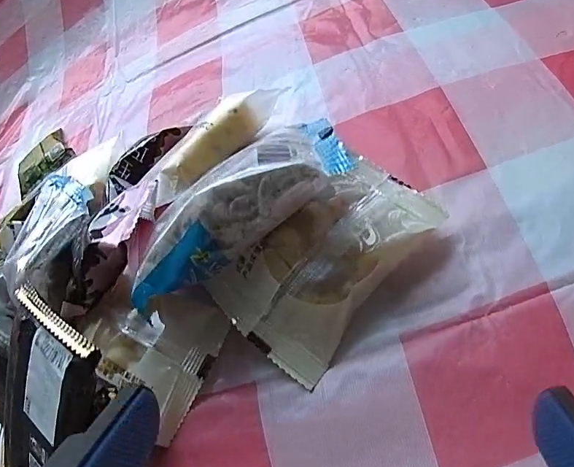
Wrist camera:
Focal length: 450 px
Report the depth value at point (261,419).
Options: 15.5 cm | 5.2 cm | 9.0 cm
15.5 cm

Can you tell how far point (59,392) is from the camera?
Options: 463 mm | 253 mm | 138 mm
138 mm

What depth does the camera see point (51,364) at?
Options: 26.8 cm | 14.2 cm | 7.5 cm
14.2 cm

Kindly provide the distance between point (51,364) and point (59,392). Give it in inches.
0.4 in

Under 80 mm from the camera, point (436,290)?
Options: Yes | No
No

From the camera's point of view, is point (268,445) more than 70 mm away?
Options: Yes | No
Yes

